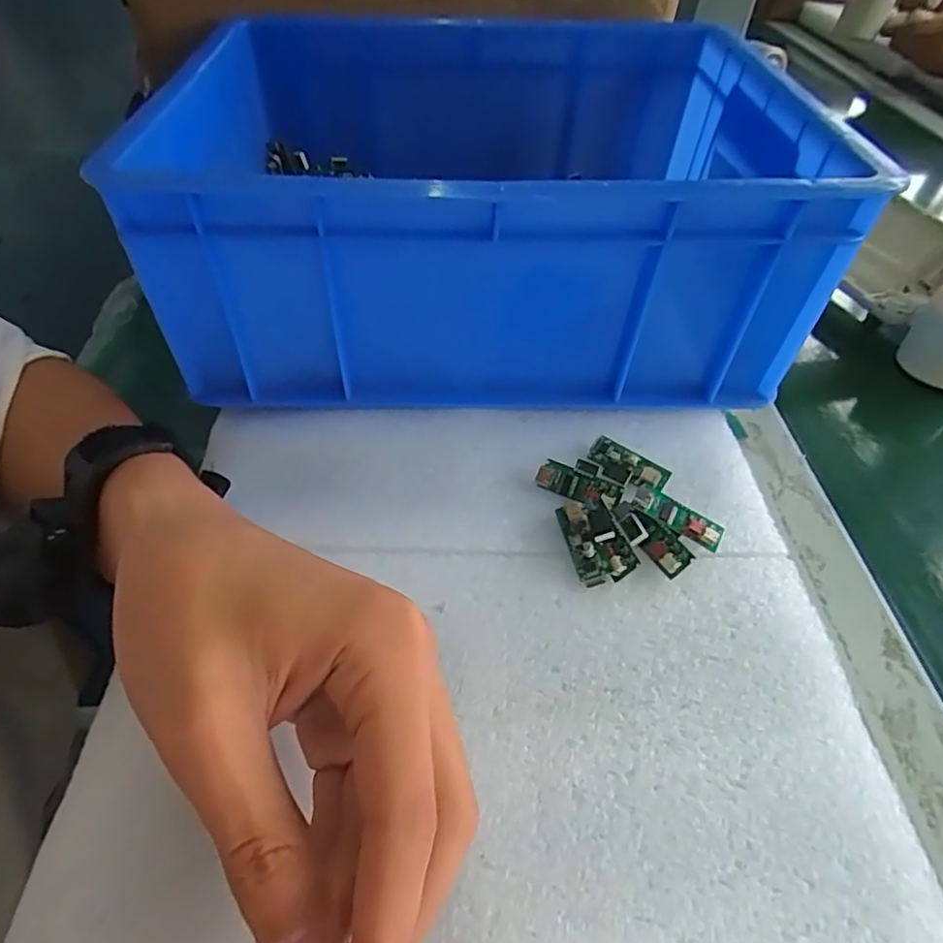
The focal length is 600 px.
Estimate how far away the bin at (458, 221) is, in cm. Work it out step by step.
Edge pixels: (85, 180), (903, 180)
True size ≈ 49.7 cm
Size in pixels = 903 − 85 = 818 px
Depth = focal length × true size / size in pixels = 600 × 49.7 / 818 = 36.5 cm
